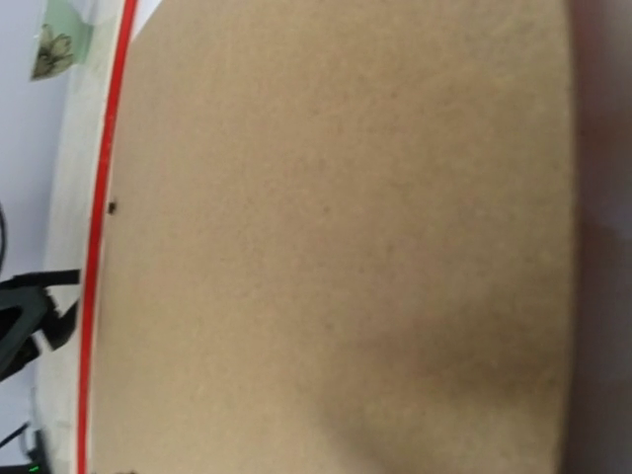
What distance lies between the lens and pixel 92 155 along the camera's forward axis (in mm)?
436

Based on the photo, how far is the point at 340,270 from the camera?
111 millimetres

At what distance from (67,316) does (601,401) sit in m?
0.378

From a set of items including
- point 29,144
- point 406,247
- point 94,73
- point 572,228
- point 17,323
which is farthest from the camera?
point 29,144

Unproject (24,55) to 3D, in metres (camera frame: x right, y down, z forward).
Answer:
(-0.435, -0.276, 0.678)

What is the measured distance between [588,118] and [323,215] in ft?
0.200

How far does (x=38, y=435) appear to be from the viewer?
646mm

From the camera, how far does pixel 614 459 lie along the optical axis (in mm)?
71

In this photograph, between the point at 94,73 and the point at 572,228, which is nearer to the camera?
the point at 572,228

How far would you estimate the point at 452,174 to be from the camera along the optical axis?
0.089 m

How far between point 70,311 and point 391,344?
0.339 metres

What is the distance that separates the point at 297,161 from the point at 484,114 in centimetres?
5.5

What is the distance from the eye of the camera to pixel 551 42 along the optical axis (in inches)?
2.99

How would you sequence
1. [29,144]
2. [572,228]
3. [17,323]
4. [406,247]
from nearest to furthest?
[572,228] < [406,247] < [17,323] < [29,144]

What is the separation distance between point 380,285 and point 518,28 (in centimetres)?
5.5

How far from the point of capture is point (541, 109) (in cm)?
7.7

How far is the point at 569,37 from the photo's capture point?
7.5cm

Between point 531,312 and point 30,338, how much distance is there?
1.282 feet

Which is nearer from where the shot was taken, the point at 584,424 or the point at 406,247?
the point at 584,424

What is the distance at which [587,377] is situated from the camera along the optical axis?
0.076 metres

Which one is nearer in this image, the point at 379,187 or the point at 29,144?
the point at 379,187

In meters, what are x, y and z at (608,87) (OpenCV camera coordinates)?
(0.051, -0.026, 0.077)

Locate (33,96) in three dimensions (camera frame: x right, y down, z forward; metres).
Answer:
(-0.424, -0.215, 0.695)
